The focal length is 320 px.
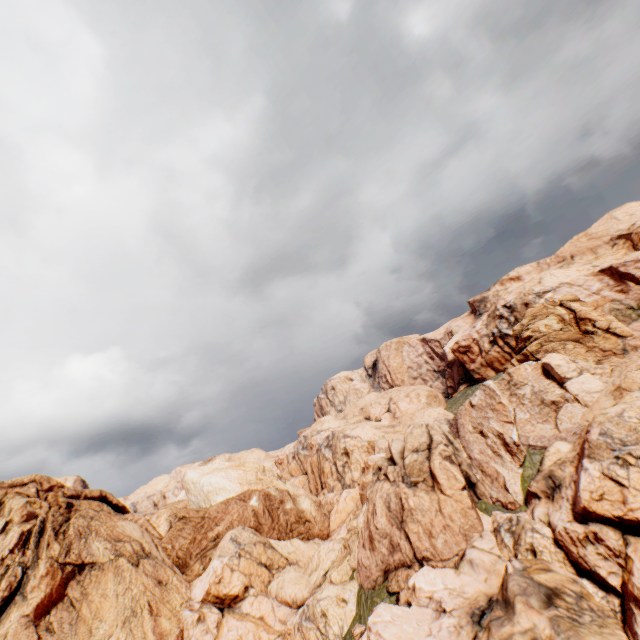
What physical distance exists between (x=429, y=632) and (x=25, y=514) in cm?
3765

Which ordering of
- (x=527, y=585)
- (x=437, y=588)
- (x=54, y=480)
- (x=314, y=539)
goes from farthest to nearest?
(x=314, y=539) > (x=54, y=480) > (x=437, y=588) > (x=527, y=585)

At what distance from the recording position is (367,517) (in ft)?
92.2

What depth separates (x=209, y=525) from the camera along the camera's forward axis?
44.9 meters

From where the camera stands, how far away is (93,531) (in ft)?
115

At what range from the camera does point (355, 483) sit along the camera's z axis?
6216 centimetres

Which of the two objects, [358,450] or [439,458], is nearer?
[439,458]

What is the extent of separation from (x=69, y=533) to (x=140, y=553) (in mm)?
8150

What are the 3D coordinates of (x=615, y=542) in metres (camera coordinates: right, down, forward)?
(14.01, 10.55, 15.17)

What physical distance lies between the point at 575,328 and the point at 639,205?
7045cm

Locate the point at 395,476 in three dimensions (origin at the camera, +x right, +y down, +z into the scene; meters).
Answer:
(6.62, 13.72, 28.06)

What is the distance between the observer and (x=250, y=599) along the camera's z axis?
34.9 metres

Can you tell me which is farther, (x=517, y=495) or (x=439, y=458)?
(x=439, y=458)

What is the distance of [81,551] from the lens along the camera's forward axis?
107ft

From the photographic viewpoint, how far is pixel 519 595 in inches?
614

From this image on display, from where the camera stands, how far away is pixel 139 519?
148ft

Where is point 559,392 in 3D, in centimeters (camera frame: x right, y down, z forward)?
(1776, 538, 2373)

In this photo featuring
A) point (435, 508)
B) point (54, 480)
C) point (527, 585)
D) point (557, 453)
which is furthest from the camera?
point (54, 480)

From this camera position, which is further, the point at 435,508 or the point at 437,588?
the point at 435,508

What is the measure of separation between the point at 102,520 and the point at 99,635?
11.8 m

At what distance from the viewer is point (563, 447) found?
21609 mm

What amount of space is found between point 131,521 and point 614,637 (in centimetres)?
4775

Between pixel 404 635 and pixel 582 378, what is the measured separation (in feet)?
65.5
